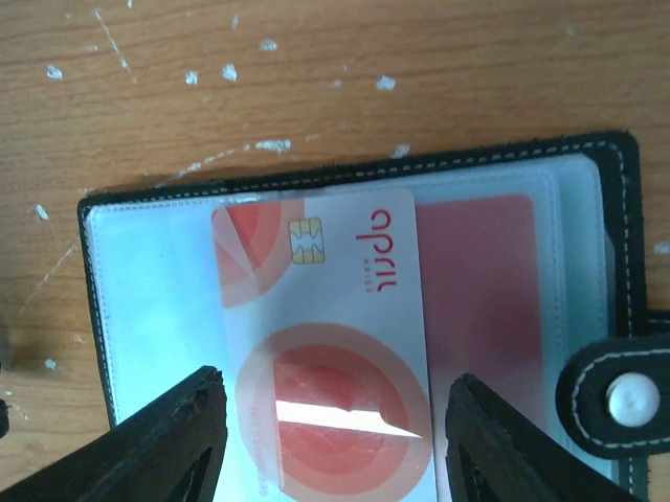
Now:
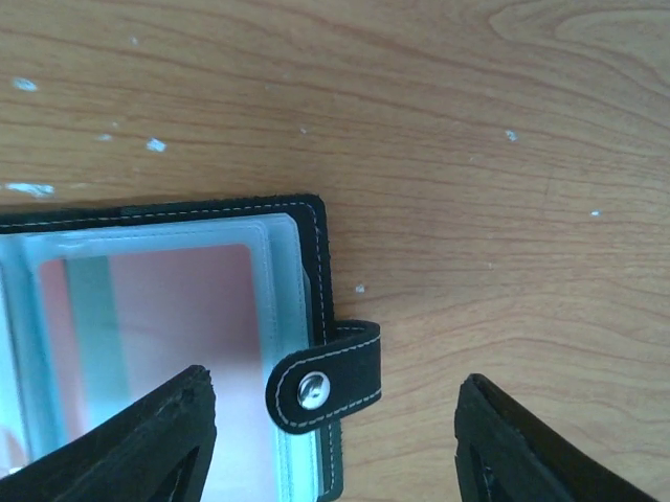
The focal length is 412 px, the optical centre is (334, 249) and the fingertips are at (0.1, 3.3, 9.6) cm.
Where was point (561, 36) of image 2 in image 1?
out of view
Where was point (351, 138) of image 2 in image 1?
[648, 27]
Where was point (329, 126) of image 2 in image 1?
[611, 16]
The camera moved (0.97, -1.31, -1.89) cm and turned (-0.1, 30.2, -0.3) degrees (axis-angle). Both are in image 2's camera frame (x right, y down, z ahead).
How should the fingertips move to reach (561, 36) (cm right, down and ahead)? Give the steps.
Match in image 1: out of view, so can't triangulate
Depth ≈ 14.3 cm
Right of the camera ≈ 8.0 cm
Down from the camera ≈ -7.5 cm
From the fingertips = (right, down, depth) - fingertips = (8.0, -7.5, 14.3) - (0.1, 3.3, 9.6) = (7.9, -10.8, 4.7) cm
Between the fingers? no
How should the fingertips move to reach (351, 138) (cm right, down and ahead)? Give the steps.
Match in image 1: (648, 27)
Lens distortion: small
With the camera's turn undone = (648, 27) rotated by (0.1, -30.2, 0.3) degrees = (386, 71)
Disparity in y = 71 - 138 = -67 px
Pixels from centre = 71 - 249 = -178 px
Depth = (focal length × move down - pixels from centre × move ahead) / disparity = (412 × (-1.31) - (-178) × (-1.89)) / (-67) = (-539.72 - 336.42) / (-67) = -876.14 / (-67) = 13.1 cm
Right of the camera = (x - centre x) × depth / focal length = (351 - 334) × 13.1 / 412 = 0.5 cm
Down from the camera = (y - centre y) × depth / focal length = (138 - 249) × 13.1 / 412 = -3.5 cm
From the fingertips = (right, down, depth) - fingertips = (0.5, -3.5, 13.1) - (0.1, 3.3, 9.6) = (0.4, -6.8, 3.5) cm
Between the fingers? no
